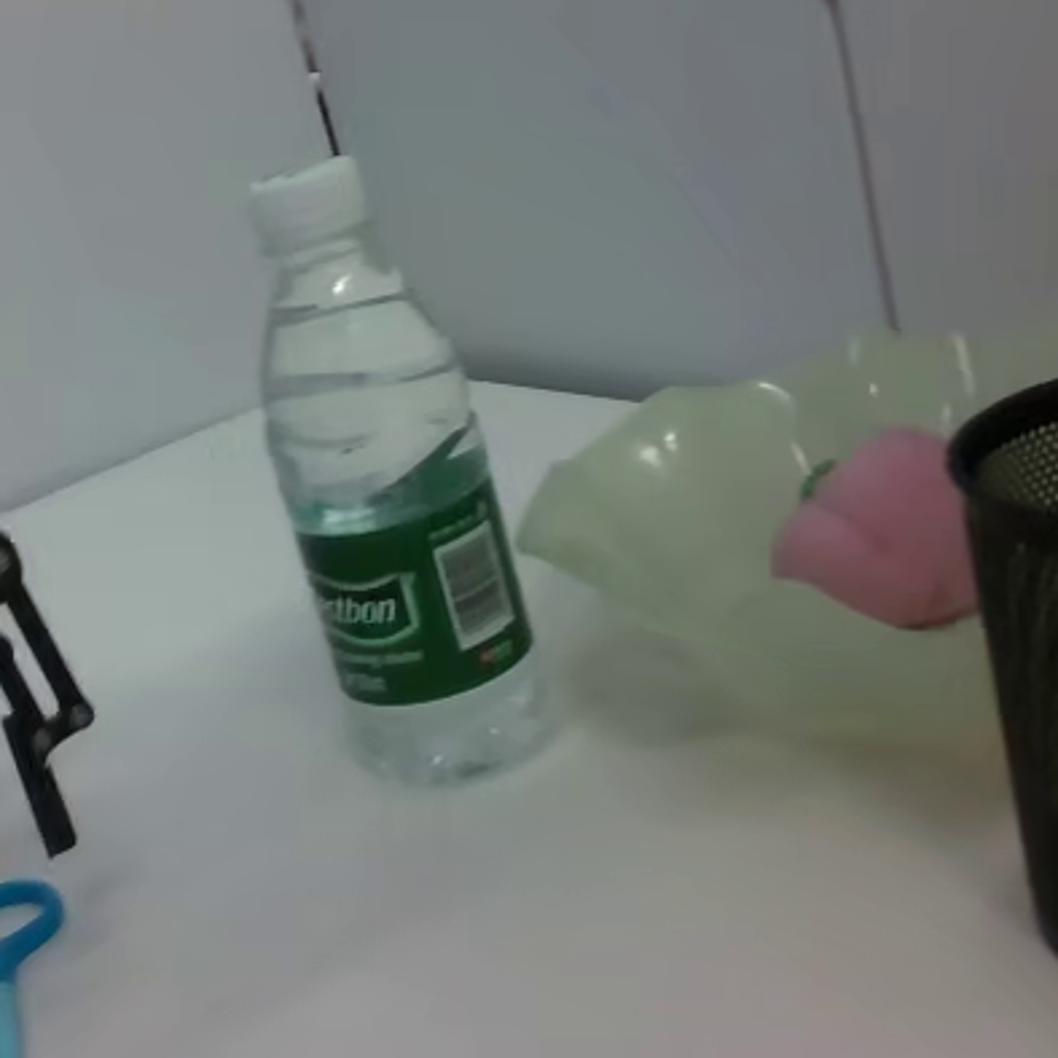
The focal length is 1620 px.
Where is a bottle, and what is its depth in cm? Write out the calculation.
Position in the image: (396, 549)
Endpoints: (295, 176), (474, 773)
Apparent span = √((474 − 295)² + (773 − 176)²) = 623 px
True span ≈ 17.6 cm
Depth = focal length × true span / apparent span = 1620 × 17.6 / 623 = 45.8 cm
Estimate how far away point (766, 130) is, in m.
0.657
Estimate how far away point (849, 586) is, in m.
0.468
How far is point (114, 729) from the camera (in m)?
0.575
